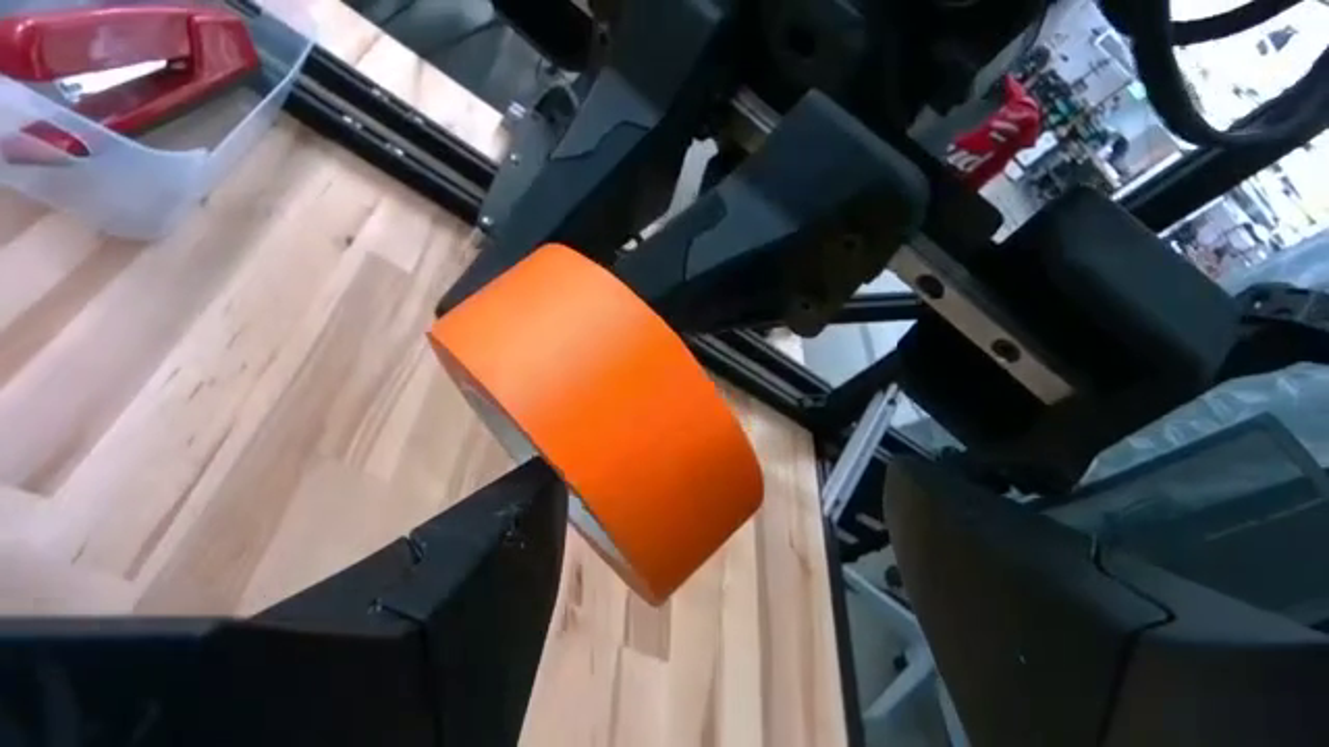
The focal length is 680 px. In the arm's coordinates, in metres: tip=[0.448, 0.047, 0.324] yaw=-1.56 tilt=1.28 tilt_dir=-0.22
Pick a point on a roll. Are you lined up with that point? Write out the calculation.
Roll: pixel (603, 424)
Where the gripper would land, going straight down: (731, 496)
Offset right in the picture ≈ -0.028 m
Offset up in the picture ≈ -0.005 m (measured parallel to the ground, though from here the point appears above the landing spot)
Picture right, in the arm's axes = (cos(yaw), sin(yaw)) = (cos(-1.56), sin(-1.56)) = (0.011, -1.000)
Picture up, in the arm's axes = (-sin(yaw), cos(yaw)) = (1.000, 0.011)
Move = offset right * picture right + offset up * picture up = -0.028 * (0.011, -1.000) + (-0.005) * (1.000, 0.011) = (-0.005, 0.028) m
Goal = tip + move = (0.448, 0.047) + (-0.005, 0.028) = (0.443, 0.075) m
Length of the move = sqrt((-0.005)^2 + 0.028^2) = 0.028 m
Lined up (within 0.02 m)? 0.028 >= 0.02, so no
